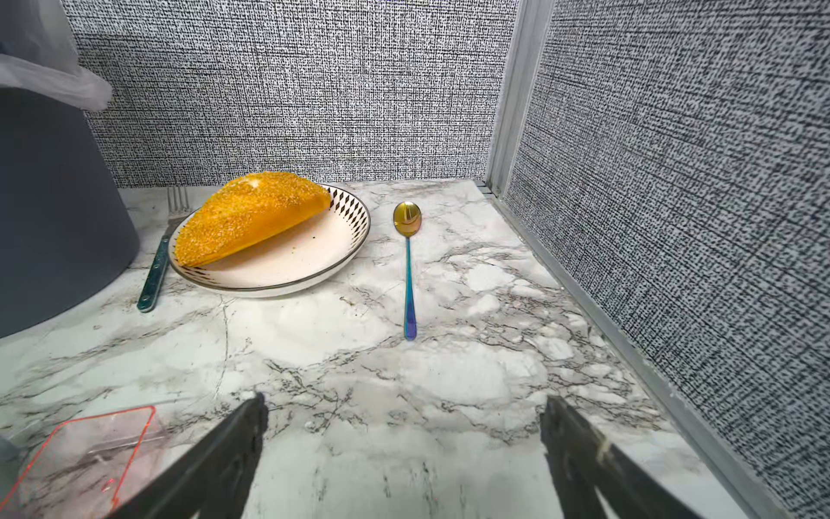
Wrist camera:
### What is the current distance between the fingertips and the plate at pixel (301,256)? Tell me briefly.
approx 27.1 cm

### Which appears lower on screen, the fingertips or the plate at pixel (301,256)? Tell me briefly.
In the image, the fingertips appear lower than the plate at pixel (301,256).

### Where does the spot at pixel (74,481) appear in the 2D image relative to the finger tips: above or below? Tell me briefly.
The spot at pixel (74,481) appears below the finger tips in the 2D image.

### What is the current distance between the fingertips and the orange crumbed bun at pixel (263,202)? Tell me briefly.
approx 25.8 cm

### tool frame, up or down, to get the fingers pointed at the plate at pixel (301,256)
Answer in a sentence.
Move down.

